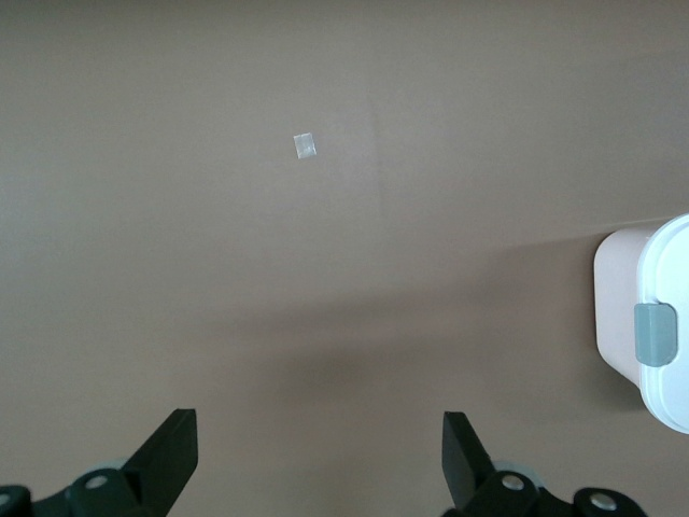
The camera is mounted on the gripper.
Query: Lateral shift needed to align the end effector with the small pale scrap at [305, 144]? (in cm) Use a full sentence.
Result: The off-center distance of the small pale scrap at [305, 144] from the gripper centerline is 4.5 centimetres left.
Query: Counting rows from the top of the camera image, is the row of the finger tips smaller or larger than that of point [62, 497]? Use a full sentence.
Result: The row number is smaller for the finger tips.
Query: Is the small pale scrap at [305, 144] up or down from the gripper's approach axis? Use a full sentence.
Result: For pointing at the small pale scrap at [305, 144], the required vertical shift in the end effector's frame is up.
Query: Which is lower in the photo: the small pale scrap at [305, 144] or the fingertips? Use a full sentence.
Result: In the photo, the fingertips appear lower than the small pale scrap at [305, 144].
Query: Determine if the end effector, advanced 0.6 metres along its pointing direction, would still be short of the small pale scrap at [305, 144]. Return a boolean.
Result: false
